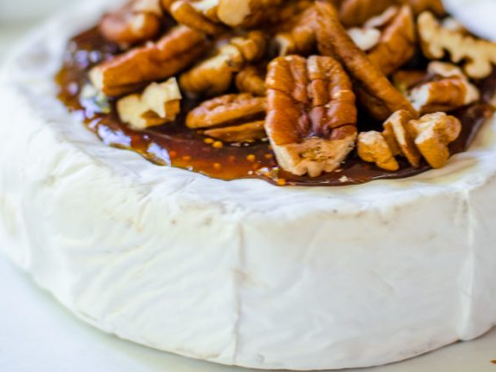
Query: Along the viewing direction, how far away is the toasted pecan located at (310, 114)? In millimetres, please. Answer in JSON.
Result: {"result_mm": 266}
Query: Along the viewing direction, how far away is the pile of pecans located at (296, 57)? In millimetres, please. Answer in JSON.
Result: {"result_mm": 276}
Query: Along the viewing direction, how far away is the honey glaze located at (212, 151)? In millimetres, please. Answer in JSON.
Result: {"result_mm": 268}
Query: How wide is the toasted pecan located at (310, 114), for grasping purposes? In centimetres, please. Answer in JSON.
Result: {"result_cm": 1.7}
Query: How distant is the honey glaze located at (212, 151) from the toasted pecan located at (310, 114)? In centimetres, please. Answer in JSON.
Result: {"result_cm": 2.0}
